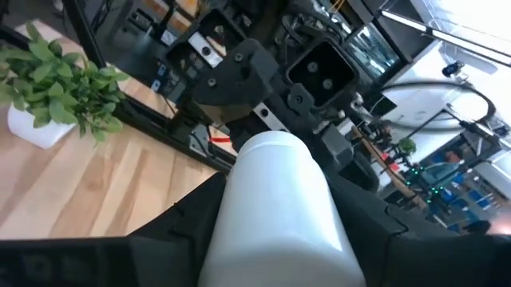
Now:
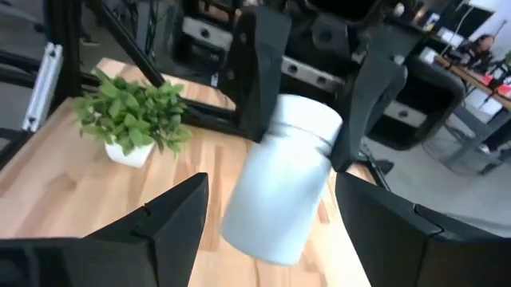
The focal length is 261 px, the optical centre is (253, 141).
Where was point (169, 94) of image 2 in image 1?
[110, 79]
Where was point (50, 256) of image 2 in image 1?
on the gripper
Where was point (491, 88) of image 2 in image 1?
[386, 163]
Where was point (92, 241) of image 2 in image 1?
on the gripper
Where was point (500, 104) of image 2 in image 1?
[390, 178]
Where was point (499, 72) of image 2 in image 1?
[393, 152]
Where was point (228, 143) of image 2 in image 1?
[156, 150]
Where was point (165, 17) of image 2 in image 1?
[121, 9]
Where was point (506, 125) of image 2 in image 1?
[391, 196]
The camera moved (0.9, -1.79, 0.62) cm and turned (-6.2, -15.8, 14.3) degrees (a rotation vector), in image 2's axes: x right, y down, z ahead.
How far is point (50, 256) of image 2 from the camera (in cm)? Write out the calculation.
Match in image 1: it moves with the camera, so can't triangulate
Depth ≈ 3.5 cm
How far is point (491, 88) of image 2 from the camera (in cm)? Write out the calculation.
Match in image 1: (386, 163)
Lens distortion: small
Corrected for the turn = (386, 163) rotated by (6.2, 15.8, -14.3) degrees = (493, 85)
Disparity in y = 85 − 88 = -3 px, too small to triangulate
Depth ≈ 262.7 cm
